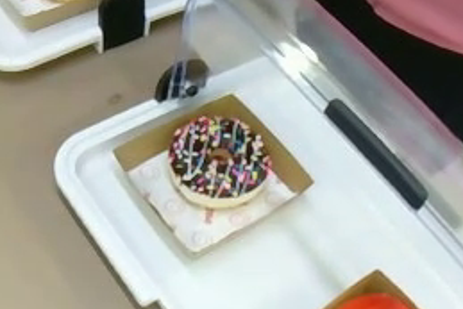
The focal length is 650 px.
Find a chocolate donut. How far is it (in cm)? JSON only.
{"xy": [217, 159], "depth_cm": 58.7}
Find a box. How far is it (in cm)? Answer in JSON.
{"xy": [376, 281], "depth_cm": 55.6}
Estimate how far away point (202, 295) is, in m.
0.55
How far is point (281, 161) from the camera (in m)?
0.61
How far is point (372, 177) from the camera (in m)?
0.65
